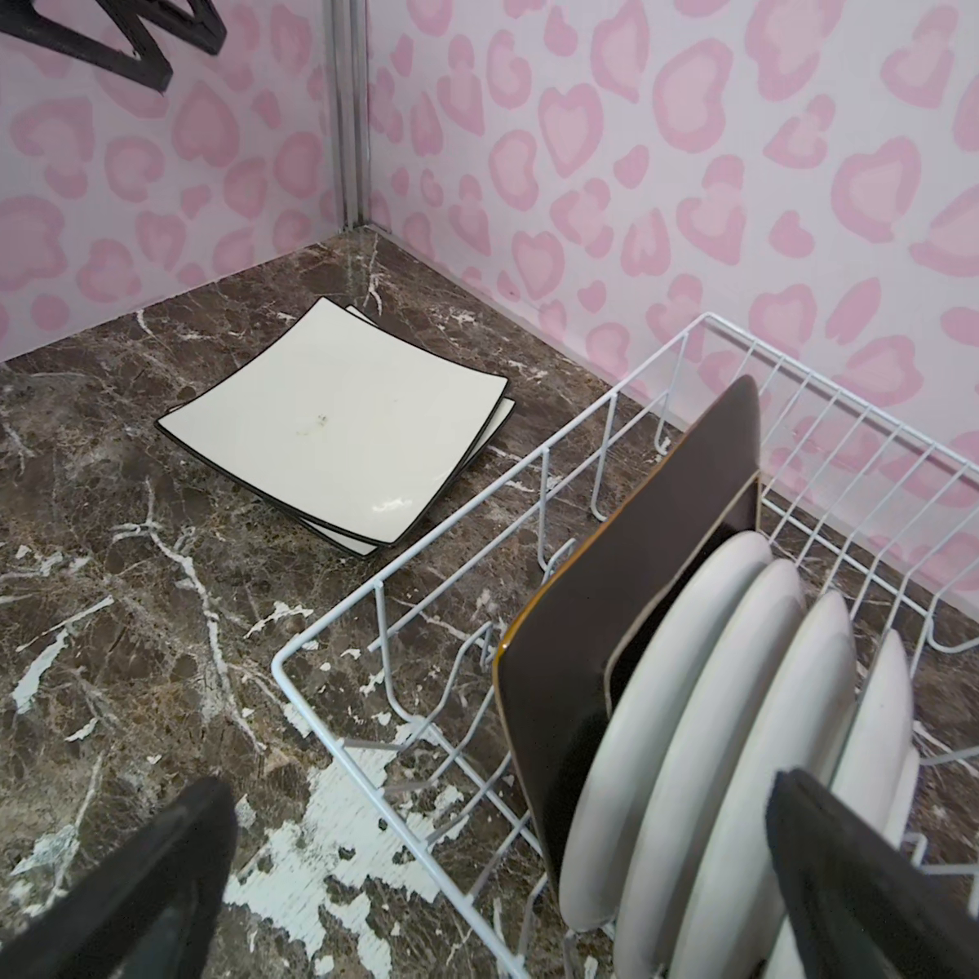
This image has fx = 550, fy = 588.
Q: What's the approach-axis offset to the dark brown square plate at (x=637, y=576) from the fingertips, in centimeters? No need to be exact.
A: 11 centimeters
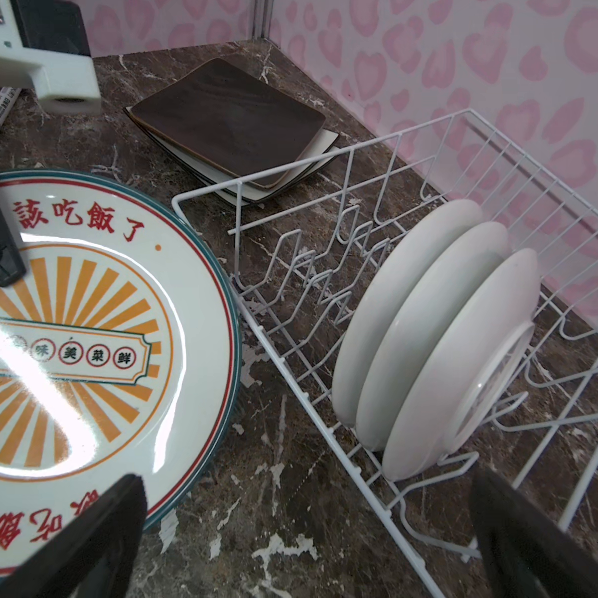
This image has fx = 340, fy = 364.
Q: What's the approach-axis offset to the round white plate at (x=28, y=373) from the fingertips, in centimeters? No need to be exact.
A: 9 centimeters
